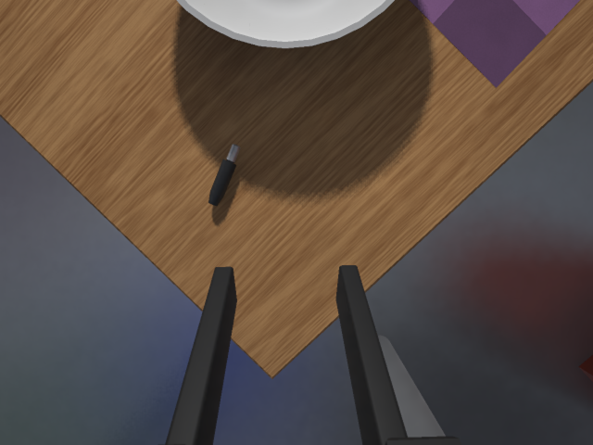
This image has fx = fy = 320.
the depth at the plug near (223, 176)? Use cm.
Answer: 19.1 centimeters.
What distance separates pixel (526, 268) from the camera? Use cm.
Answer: 106.1 centimeters.
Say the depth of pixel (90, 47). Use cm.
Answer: 19.3 centimeters.
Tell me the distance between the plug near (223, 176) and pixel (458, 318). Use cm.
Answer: 112.3 centimeters.
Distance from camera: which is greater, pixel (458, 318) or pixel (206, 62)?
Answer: Pixel (458, 318).
